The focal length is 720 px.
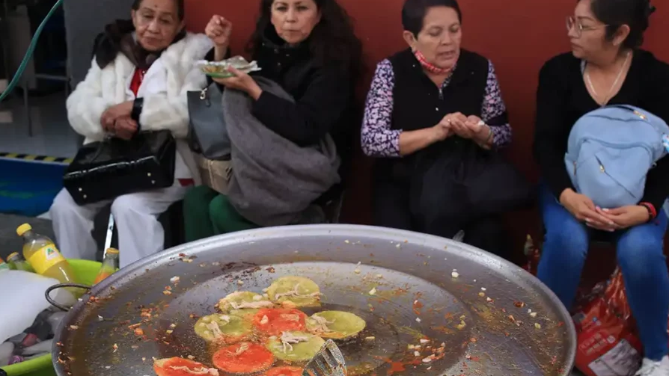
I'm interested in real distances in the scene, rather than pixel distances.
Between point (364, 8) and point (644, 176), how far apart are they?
55.1 inches

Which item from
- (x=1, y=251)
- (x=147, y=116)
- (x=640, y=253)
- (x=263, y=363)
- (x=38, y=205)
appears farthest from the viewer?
(x=38, y=205)

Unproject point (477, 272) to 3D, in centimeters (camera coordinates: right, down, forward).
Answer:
(33, 19, 164)

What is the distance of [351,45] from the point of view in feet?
9.82

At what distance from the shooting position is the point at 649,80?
8.69 feet

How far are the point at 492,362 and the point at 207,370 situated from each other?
534 millimetres

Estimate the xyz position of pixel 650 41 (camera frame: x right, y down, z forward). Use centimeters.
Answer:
(125, -58, 287)

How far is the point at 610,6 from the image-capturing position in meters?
2.55

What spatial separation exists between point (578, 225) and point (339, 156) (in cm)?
98

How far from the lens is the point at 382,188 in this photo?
294 cm

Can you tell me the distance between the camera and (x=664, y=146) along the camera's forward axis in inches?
98.4

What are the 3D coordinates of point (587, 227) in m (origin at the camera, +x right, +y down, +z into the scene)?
(0.92, 0.14, 2.62)

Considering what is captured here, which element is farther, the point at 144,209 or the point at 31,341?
the point at 144,209

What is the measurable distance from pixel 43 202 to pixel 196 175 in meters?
1.94

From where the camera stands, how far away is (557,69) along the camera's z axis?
2776mm

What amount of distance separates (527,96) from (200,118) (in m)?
1.39

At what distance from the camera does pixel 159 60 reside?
3.12 m

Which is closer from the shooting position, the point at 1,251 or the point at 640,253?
the point at 640,253

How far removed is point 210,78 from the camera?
10.1 ft

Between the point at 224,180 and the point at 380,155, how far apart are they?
0.63 meters

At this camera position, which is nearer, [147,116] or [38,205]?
[147,116]

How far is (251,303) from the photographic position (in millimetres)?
1590

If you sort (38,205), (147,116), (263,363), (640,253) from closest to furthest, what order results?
(263,363) → (640,253) → (147,116) → (38,205)
